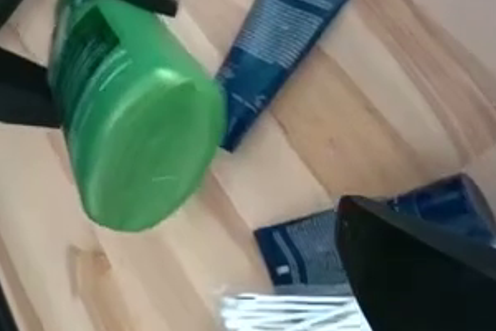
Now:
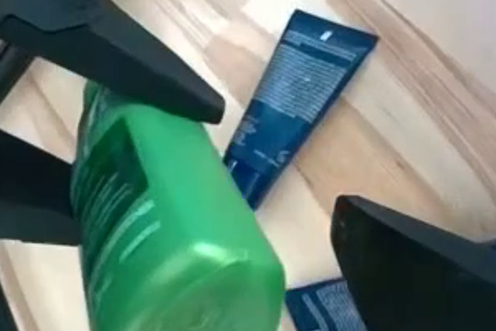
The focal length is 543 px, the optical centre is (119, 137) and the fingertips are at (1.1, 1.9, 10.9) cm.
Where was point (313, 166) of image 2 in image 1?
[289, 114]
